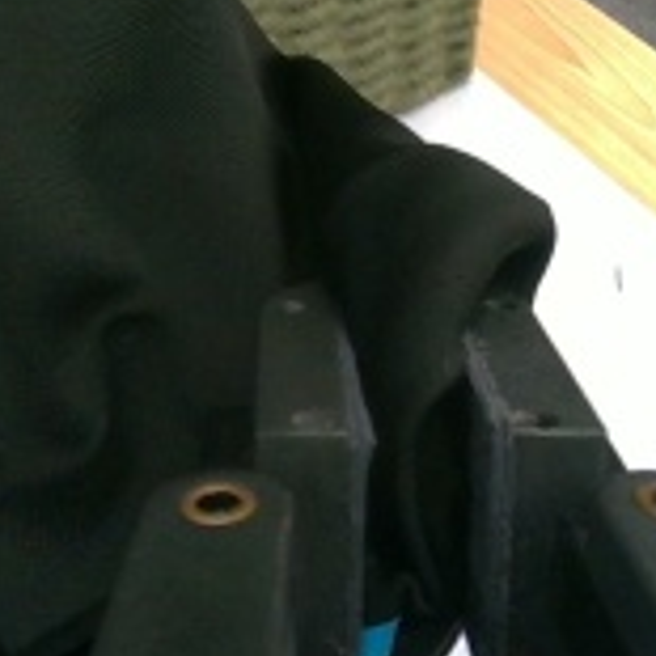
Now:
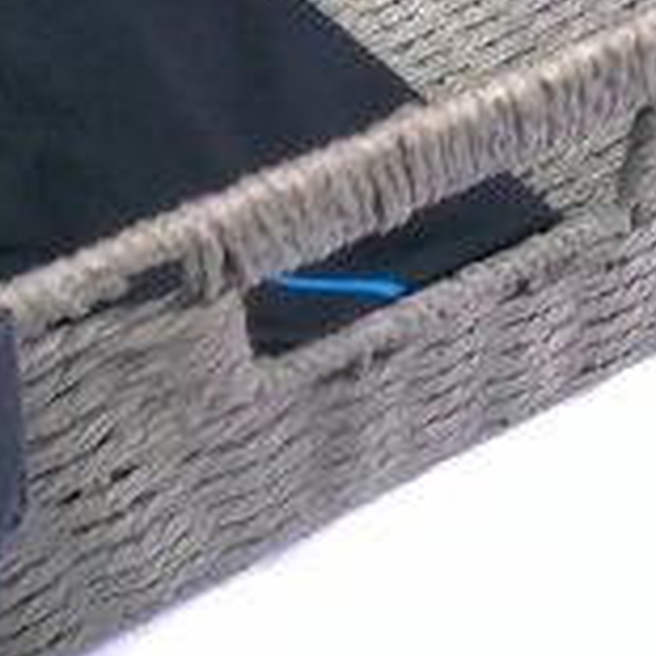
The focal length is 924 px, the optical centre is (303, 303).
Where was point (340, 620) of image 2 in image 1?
hidden
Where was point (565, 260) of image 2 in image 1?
hidden
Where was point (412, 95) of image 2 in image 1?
hidden
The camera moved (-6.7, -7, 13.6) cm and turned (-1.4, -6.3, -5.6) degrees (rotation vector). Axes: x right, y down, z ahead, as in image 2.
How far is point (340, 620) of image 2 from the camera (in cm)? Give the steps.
Match in image 1: hidden, so can't triangulate
Estimated depth ≈ 21.2 cm
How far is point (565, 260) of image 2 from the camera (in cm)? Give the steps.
Match in image 1: hidden, so can't triangulate
Estimated depth ≈ 18.4 cm
